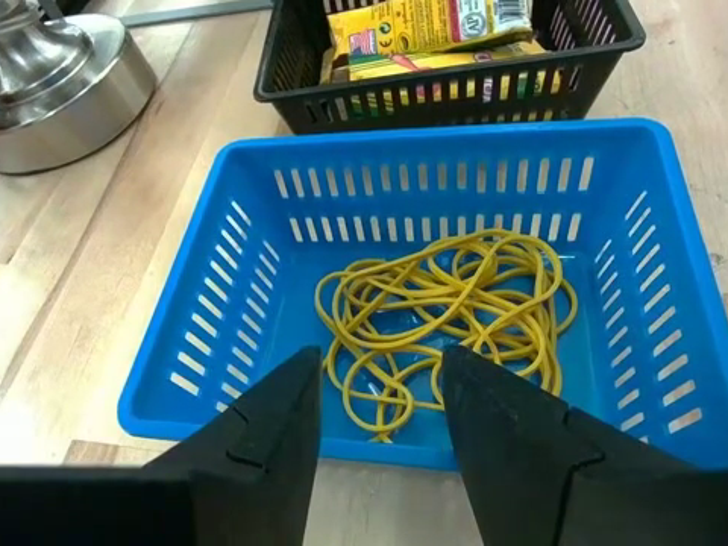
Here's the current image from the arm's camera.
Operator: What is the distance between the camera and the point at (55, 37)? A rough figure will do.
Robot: about 11 inches
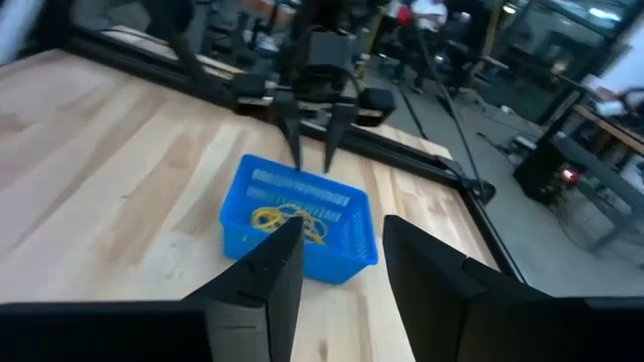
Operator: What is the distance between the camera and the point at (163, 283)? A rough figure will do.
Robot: about 11 inches
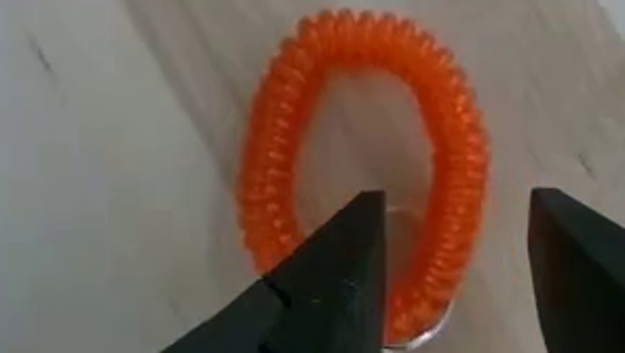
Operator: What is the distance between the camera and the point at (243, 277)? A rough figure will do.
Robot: about 5 inches
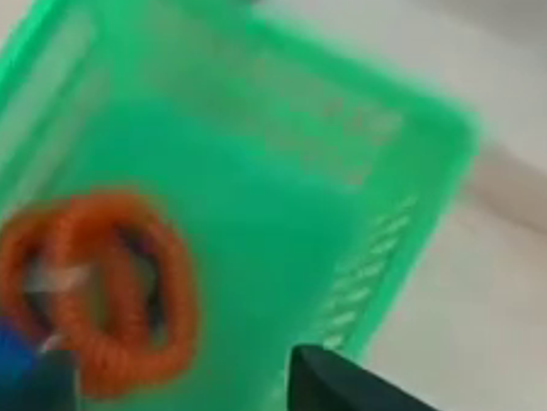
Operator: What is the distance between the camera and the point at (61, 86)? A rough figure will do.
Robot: about 9 inches
